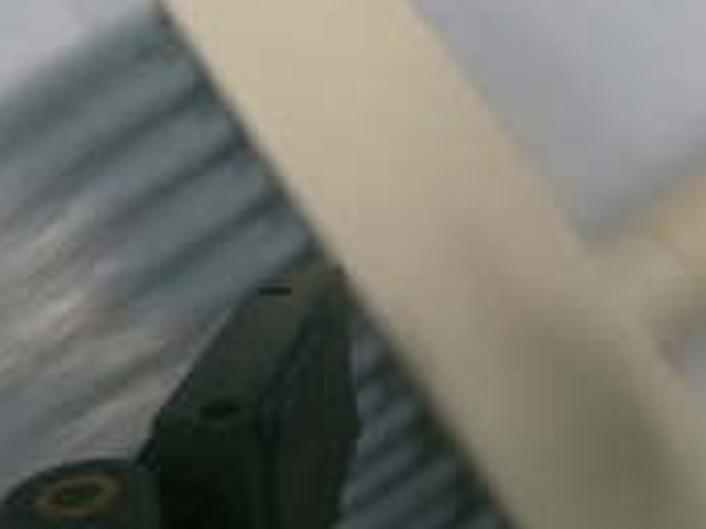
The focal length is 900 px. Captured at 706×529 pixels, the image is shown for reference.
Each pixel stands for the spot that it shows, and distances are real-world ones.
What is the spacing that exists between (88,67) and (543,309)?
0.082 metres

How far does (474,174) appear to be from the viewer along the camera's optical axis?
0.426 feet

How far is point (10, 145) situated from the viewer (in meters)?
0.149

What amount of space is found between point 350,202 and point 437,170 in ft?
0.044

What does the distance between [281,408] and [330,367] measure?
0.015 metres

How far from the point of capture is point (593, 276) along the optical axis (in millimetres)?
127

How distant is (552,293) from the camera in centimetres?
12.6

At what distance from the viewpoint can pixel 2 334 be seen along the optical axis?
0.469ft

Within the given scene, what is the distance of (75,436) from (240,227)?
0.130 ft

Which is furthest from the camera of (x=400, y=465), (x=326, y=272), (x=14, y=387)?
(x=14, y=387)

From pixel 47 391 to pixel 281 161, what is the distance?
0.050 metres

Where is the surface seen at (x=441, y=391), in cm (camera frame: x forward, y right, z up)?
(12.1, 1.2, -1.7)

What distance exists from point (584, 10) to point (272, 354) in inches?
4.38

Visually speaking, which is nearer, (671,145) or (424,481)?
(424,481)

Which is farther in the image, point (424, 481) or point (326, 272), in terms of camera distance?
point (424, 481)

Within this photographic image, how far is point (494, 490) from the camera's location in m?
0.119

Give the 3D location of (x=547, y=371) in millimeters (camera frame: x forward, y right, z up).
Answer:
(123, 28, -15)

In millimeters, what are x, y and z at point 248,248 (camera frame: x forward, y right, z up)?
(139, -15, 2)

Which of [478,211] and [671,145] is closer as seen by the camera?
[478,211]

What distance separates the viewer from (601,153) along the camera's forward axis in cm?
15.8

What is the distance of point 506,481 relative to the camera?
0.119 metres

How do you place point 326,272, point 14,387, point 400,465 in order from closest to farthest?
1. point 326,272
2. point 400,465
3. point 14,387

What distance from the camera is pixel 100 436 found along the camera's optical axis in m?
0.140
